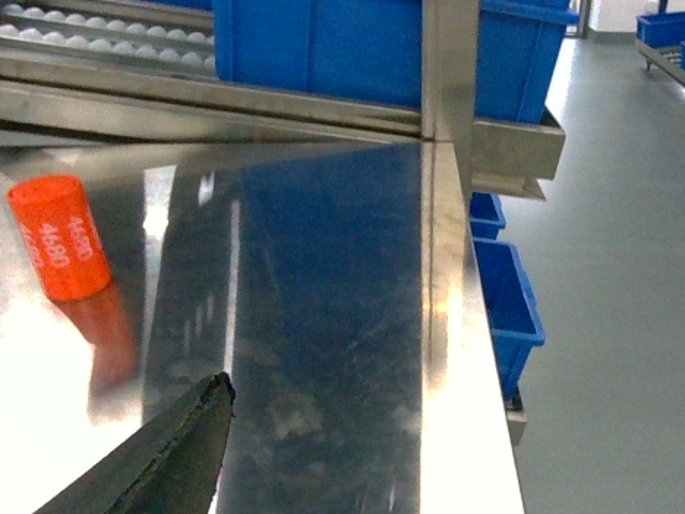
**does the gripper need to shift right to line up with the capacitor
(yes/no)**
no

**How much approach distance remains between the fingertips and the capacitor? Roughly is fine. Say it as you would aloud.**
twenty-eight centimetres

